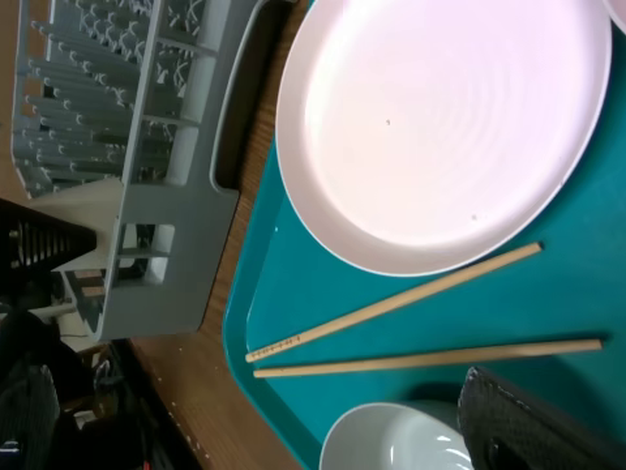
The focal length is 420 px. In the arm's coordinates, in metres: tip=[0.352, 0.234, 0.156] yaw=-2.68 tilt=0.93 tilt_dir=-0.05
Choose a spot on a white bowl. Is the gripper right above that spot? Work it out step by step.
White bowl: at (385, 436)
Where the gripper would land: (516, 304)
Gap right in the image ≈ -0.058 m
Gap up in the image ≈ -0.082 m
Image right, in the arm's axes = (cos(yaw), sin(yaw)) = (cos(-2.68), sin(-2.68)) = (-0.895, -0.445)
Image up, in the arm's axes = (-sin(yaw), cos(yaw)) = (0.445, -0.895)
Move = gap right × image right + gap up × image up = -0.058 × (-0.895, -0.445) + (-0.082) × (0.445, -0.895) = (0.015, 0.099) m
Goal = tip + move = (0.352, 0.234) + (0.015, 0.099) = (0.367, 0.333) m
Length of the move = √(0.015² + 0.099²) = 0.100 m
Lined up (within 0.02 m)? 0.100 ≥ 0.02, so no
